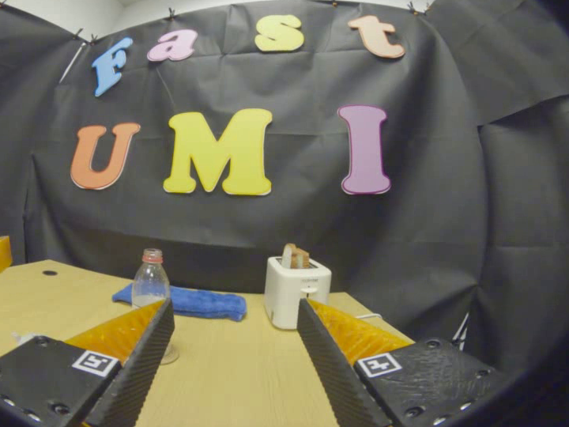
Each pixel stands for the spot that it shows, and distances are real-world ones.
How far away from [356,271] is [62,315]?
820mm

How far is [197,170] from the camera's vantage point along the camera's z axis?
77.8 cm

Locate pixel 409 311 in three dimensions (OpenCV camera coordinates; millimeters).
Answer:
(410, 356, 684)

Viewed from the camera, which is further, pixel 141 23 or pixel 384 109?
pixel 141 23

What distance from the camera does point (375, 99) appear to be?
739mm

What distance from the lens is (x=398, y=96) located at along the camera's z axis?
2.369 feet

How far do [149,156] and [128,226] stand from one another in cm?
29.9

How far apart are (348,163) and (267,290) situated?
473mm

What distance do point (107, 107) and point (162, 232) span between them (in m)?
0.743

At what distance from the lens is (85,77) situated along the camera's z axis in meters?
0.899

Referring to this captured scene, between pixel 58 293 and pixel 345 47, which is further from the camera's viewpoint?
pixel 345 47

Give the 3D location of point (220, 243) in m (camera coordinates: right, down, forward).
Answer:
(-0.191, 0.105, 0.755)

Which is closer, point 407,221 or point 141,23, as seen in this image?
point 407,221

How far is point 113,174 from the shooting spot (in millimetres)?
800

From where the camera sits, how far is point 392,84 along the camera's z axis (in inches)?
28.68

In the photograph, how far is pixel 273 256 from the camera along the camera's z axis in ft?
2.494

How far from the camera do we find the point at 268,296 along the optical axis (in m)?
0.657

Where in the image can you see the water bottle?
(148, 284)
